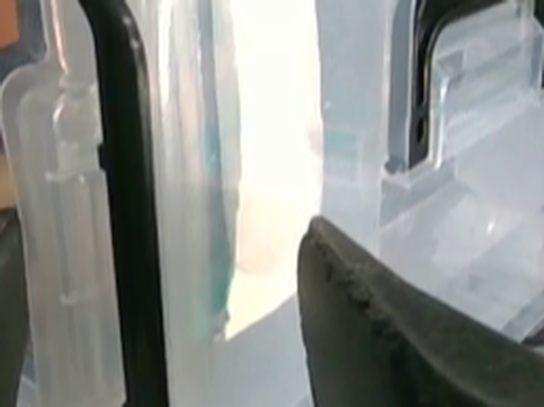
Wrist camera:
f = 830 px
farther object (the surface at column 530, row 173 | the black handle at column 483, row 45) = the surface at column 530, row 173
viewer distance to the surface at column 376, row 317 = 9.7 cm
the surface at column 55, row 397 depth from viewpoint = 15.0 cm
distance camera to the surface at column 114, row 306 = 13.7 cm
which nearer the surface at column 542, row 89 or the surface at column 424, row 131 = the surface at column 424, row 131
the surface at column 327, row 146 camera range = 16.4 cm
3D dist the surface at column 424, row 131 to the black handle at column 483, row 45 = 2.8 cm
